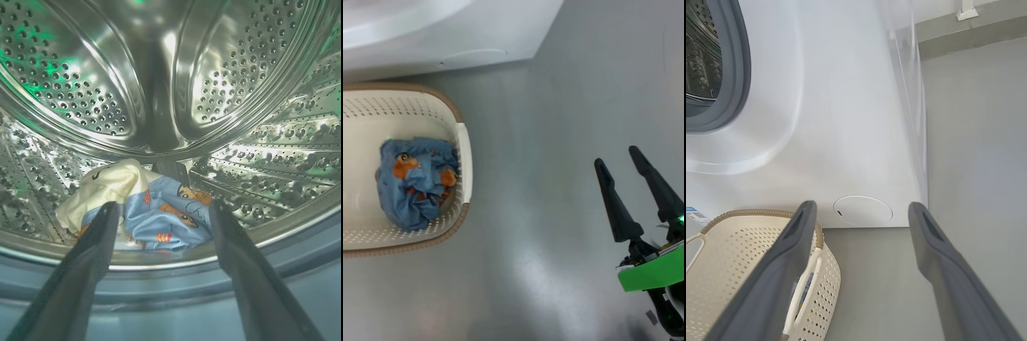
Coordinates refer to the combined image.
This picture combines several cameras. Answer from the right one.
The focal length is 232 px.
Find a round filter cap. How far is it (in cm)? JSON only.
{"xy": [862, 211], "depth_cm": 40.6}
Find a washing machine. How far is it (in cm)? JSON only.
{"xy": [835, 118], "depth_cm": 25.9}
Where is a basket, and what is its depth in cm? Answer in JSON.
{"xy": [741, 265], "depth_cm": 50.1}
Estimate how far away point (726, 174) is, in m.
0.387
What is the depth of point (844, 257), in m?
0.452
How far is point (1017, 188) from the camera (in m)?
0.422
